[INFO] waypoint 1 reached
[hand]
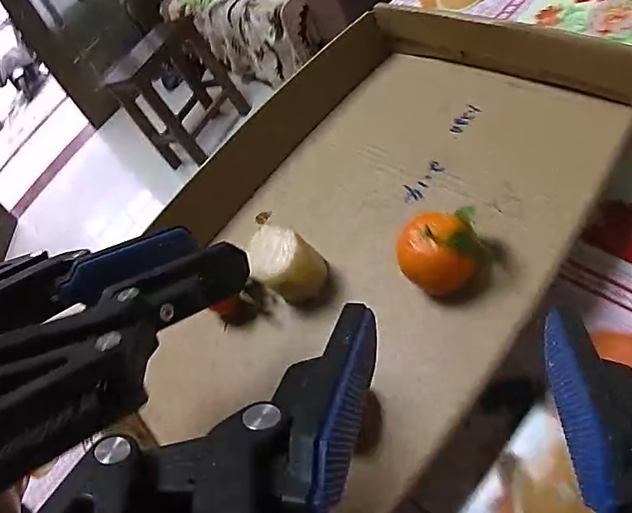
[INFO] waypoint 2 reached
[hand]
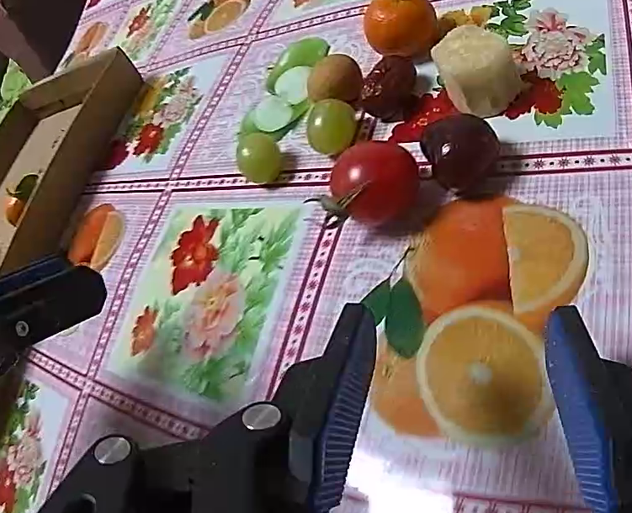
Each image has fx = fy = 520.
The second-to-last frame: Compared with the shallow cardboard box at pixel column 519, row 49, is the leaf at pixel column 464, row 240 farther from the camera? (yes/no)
no
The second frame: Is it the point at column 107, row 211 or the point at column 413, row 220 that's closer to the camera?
the point at column 413, row 220
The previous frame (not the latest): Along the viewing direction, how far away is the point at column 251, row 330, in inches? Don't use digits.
eleven inches
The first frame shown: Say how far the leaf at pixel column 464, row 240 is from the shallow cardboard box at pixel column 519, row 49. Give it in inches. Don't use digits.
five inches
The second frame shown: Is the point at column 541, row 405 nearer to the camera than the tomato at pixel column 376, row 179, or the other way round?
the point at column 541, row 405
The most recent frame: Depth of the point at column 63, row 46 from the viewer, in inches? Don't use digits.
fifty-one inches
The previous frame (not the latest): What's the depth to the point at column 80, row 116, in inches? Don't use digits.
one hundred twenty-six inches
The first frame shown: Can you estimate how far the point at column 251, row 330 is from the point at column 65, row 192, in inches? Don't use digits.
one hundred eight inches
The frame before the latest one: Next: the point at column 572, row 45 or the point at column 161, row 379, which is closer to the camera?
the point at column 572, row 45
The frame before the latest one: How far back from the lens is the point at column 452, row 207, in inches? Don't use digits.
ten inches
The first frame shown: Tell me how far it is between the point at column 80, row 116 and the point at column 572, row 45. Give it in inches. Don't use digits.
one hundred forty inches
